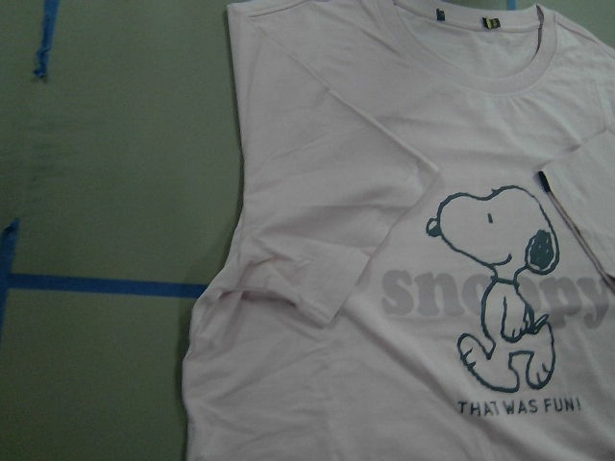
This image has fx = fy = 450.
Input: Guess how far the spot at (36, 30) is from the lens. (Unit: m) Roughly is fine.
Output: 0.33
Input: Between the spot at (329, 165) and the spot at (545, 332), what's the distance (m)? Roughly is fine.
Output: 0.22
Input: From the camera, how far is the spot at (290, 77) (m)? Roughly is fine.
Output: 0.37
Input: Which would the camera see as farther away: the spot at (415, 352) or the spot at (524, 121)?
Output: spot at (524, 121)
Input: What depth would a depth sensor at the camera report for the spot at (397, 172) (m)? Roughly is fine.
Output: 0.37
